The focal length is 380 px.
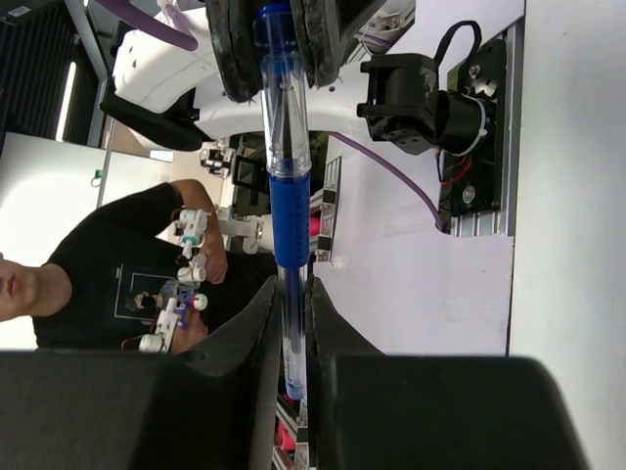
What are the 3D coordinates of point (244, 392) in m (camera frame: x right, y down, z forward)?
(-0.010, 0.022, 0.056)

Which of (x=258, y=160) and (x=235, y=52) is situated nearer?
(x=235, y=52)

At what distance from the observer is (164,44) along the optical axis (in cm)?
30.9

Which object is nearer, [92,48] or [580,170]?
[580,170]

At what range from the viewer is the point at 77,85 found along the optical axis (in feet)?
12.005

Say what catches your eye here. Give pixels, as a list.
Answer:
- clear barrel (290,323)

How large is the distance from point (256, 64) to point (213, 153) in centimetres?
310.1

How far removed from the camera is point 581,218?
0.314 m

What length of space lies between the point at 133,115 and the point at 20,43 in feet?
13.294

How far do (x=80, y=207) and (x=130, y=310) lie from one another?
2716mm

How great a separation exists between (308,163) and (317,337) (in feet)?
0.132

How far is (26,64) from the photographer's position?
3.312 m

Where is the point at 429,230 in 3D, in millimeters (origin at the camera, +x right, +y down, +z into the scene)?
(156, -14, 512)

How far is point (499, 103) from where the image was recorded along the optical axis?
414 millimetres

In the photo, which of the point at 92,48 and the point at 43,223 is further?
the point at 92,48

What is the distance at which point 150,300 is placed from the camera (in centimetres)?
108.2

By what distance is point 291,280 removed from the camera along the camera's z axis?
11.6 cm

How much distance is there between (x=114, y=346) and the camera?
1.029 m
